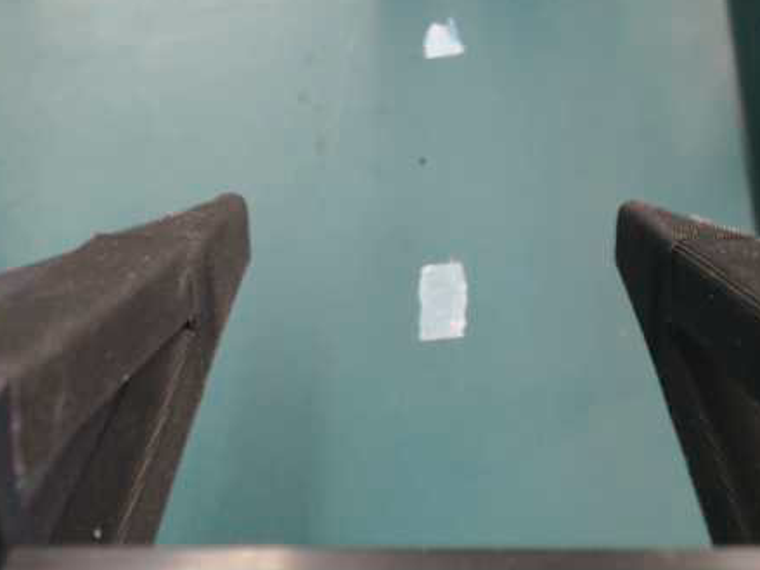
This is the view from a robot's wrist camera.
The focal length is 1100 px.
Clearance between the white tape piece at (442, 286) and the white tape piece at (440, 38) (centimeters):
5.8
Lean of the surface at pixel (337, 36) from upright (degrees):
90
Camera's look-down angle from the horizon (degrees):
64
